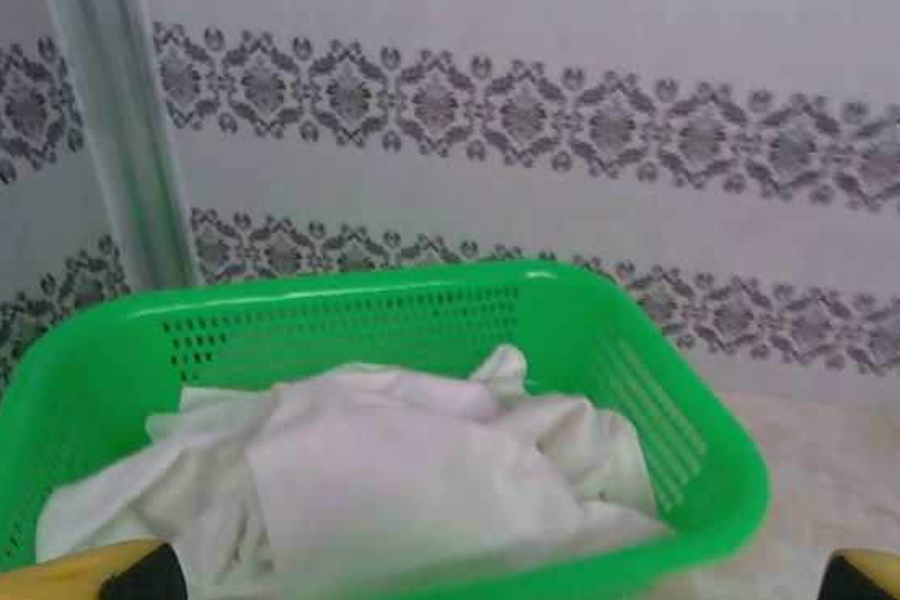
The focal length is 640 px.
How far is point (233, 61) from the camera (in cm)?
43.0
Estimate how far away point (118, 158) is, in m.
0.447
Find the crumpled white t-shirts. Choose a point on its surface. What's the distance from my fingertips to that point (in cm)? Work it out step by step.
Where the fingertips would meet: pixel (500, 577), depth ≈ 9.4 cm
Crumpled white t-shirts: pixel (393, 486), depth ≈ 29.5 cm
Forward = object depth - fingertip depth = 29.5 - 9.4 = 20.1 cm
Right of the fingertips ≈ -4.7 cm
Down from the fingertips ≈ 3.2 cm
Total distance = √(forward² + right² + down²) = √(20.1² + (-4.7)² + 3.2²) = 20.9 cm
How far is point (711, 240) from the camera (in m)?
0.464
